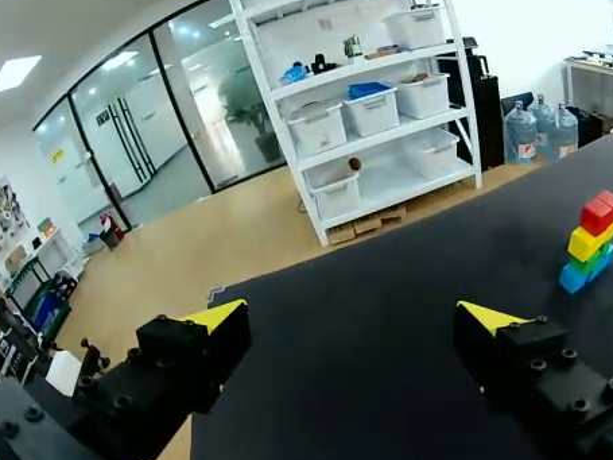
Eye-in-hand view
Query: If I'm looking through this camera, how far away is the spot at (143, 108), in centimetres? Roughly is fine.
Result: Somewhere near 272 centimetres.
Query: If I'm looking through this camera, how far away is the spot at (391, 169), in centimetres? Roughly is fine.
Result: Somewhere near 193 centimetres.
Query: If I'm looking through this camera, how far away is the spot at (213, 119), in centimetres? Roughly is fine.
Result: Somewhere near 292 centimetres.
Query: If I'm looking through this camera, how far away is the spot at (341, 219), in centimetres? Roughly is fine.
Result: Somewhere near 171 centimetres.
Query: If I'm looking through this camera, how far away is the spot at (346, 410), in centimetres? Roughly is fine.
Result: Somewhere near 27 centimetres.
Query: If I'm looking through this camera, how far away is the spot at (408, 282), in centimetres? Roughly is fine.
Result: Somewhere near 39 centimetres.
